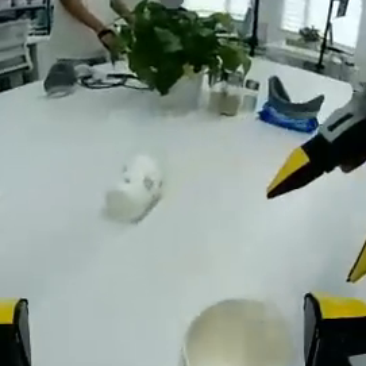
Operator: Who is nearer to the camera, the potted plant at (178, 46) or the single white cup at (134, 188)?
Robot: The single white cup.
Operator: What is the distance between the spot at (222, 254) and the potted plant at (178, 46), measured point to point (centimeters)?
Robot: Approx. 50.8 centimeters.
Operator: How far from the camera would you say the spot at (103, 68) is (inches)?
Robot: Approx. 46.2 inches.
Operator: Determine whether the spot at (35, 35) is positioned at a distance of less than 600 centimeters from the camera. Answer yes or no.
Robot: Yes.
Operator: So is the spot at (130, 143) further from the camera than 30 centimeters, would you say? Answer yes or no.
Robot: Yes.
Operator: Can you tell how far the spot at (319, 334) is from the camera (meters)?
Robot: Approx. 0.077 meters.
